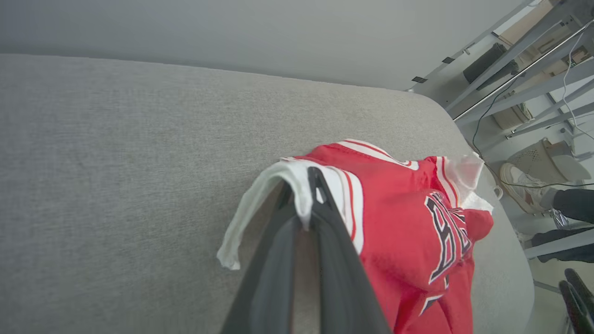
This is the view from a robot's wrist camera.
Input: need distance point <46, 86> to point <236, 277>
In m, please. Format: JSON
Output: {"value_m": 0.229}
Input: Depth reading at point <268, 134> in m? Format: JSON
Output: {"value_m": 0.263}
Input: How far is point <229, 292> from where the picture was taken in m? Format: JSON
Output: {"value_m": 0.173}
